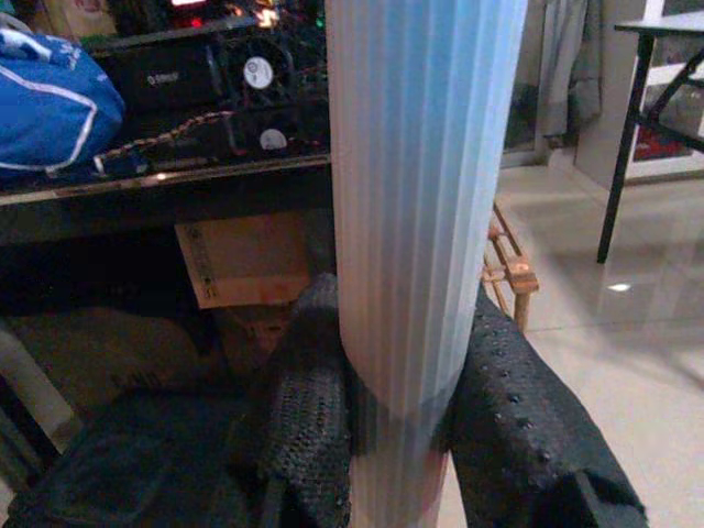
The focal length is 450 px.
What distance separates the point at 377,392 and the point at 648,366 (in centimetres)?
115.2

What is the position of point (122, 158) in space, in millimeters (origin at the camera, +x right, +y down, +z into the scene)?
(-313, -129, 610)

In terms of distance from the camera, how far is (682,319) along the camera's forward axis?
1.096m

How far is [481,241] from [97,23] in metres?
1.180

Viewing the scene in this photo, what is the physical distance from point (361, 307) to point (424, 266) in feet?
0.040

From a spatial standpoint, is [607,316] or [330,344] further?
[607,316]

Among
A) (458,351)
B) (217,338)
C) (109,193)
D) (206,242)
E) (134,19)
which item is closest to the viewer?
(458,351)

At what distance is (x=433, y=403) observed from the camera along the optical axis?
2.72 inches

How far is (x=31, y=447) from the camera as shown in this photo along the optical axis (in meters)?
0.838

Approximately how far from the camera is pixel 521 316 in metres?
0.658

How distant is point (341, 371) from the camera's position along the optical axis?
7.0 cm

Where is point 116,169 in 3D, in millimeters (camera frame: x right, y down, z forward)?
(-302, -107, 573)

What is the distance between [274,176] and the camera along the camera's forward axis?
52.6 cm

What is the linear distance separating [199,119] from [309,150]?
30.6cm

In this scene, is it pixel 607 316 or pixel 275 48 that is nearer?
pixel 275 48

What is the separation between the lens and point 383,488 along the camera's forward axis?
84 millimetres

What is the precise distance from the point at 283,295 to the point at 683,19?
1091 millimetres

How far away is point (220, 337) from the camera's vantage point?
815 mm

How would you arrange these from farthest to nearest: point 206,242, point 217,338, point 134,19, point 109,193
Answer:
point 134,19 → point 217,338 → point 206,242 → point 109,193

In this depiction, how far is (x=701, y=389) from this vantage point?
3.019 ft

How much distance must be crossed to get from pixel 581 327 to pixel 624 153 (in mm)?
475

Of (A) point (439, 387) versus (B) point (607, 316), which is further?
(B) point (607, 316)

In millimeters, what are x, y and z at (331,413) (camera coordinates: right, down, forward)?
(-3, 22, 62)
